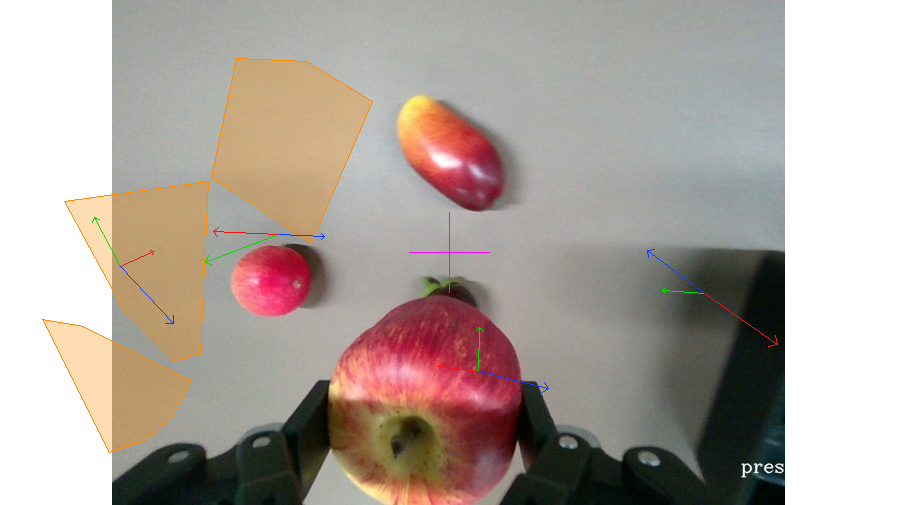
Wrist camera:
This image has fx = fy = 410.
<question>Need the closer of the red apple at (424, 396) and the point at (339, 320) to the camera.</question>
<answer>The red apple at (424, 396).</answer>
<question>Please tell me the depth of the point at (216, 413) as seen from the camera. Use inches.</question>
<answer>About 21.9 inches.</answer>
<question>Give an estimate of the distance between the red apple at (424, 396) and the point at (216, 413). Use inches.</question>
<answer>About 22.1 inches.</answer>
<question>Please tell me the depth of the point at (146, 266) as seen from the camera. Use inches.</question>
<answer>About 20.8 inches.</answer>
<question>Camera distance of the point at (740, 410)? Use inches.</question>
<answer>About 13.3 inches.</answer>
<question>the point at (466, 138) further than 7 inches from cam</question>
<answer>Yes.</answer>
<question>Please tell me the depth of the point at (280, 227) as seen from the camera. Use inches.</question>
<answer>About 18.4 inches.</answer>
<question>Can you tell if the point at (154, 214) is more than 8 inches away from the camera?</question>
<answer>Yes.</answer>
